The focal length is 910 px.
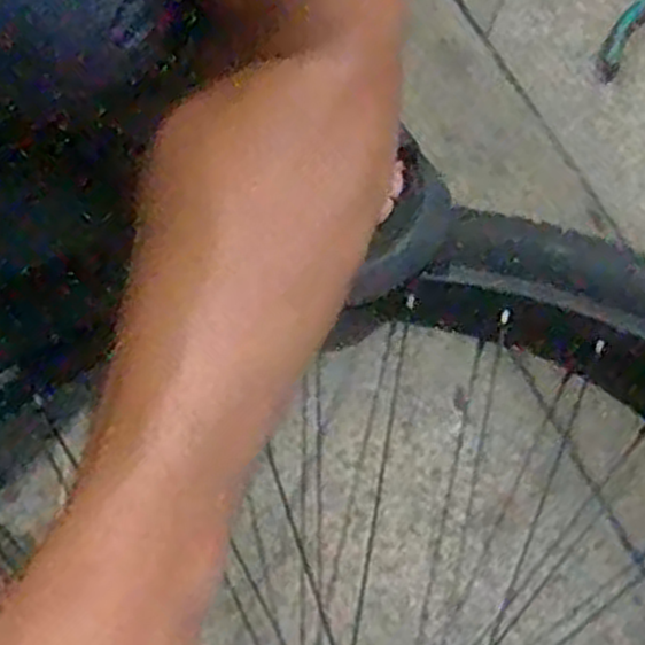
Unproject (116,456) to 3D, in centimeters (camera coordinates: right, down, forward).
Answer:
(-6.0, 3.9, 27.6)

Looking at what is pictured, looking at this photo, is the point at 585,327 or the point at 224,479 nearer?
the point at 224,479

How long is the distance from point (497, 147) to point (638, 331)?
16.1cm

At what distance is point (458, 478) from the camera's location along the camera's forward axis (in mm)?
519

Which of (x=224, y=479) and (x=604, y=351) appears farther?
(x=604, y=351)

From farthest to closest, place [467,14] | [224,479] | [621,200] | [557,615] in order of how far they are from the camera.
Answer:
1. [467,14]
2. [621,200]
3. [557,615]
4. [224,479]

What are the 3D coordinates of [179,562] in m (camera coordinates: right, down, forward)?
(-0.041, 0.069, 0.273)

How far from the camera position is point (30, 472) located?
1.711 feet

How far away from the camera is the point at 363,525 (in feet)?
1.674

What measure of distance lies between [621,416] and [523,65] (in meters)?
0.249

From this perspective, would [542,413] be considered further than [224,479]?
Yes

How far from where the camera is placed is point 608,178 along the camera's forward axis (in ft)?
1.894

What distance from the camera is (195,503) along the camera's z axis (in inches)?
10.90

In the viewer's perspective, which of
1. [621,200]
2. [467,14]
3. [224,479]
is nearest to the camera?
[224,479]

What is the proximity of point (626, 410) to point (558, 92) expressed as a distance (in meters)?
0.222

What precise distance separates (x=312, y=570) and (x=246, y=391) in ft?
0.801

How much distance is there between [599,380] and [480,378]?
2.68 inches

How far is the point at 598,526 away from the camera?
0.505 meters

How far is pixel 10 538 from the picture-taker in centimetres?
51.5

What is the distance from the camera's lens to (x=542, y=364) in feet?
1.747

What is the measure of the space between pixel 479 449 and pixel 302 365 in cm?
25.1

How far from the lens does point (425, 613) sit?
495 millimetres

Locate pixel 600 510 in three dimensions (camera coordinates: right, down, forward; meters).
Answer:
(0.155, 0.104, 0.508)
